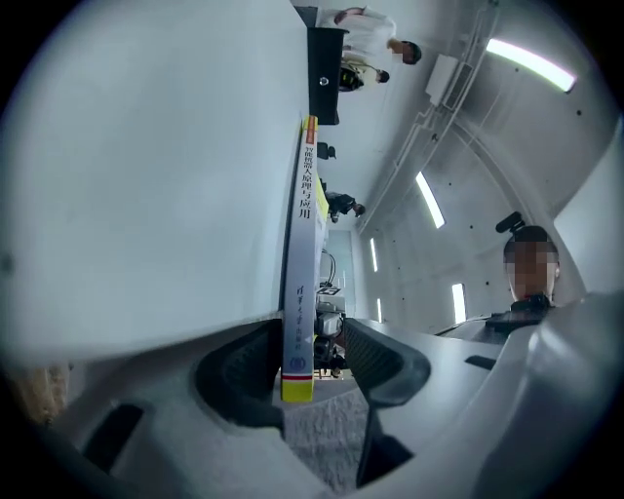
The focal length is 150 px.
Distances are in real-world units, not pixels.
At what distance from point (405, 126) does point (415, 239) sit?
9.591 ft

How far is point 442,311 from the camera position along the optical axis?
2.574 m

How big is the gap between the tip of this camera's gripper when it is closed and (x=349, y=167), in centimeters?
432.8

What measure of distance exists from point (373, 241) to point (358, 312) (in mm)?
2682

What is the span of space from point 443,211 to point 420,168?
1098 mm

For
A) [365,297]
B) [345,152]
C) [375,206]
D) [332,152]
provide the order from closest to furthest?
[332,152] → [345,152] → [375,206] → [365,297]

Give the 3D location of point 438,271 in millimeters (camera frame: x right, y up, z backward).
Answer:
(2966, -552, -2835)

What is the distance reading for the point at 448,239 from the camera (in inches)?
99.79

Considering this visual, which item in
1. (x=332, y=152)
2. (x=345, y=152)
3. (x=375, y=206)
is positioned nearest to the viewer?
(x=332, y=152)

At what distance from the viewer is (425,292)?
10.554 feet

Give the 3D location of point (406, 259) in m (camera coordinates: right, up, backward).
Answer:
(2.950, -0.369, -4.180)

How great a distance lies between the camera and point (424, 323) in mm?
3101

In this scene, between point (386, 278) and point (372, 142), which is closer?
point (372, 142)

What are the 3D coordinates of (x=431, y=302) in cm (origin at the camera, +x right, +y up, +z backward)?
(296.4, -136.1, -296.2)

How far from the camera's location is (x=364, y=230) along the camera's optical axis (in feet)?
18.347

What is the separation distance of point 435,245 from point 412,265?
3.440 ft

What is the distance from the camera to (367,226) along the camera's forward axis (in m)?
5.477

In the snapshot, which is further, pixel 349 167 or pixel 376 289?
pixel 376 289

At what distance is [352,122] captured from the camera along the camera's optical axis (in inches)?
99.63

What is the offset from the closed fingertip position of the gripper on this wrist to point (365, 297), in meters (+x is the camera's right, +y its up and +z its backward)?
(1.973, -1.810, -5.084)

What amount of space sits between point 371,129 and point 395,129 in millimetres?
549

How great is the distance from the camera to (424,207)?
10.686 feet

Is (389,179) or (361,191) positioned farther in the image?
(361,191)

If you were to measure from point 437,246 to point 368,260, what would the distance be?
2.695 m

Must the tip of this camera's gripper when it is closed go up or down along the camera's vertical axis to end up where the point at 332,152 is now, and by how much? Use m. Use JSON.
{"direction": "up", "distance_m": 1.990}

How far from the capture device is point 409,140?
235.4 centimetres
